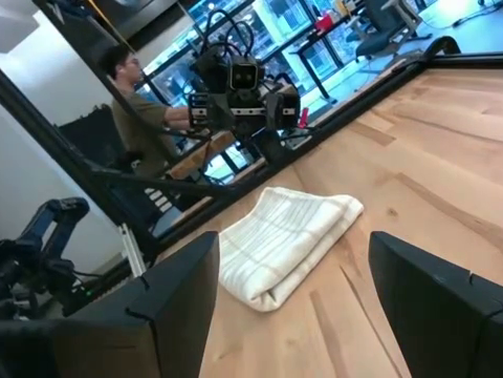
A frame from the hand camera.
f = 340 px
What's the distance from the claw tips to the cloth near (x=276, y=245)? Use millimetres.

330 mm

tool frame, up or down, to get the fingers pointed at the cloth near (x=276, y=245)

down

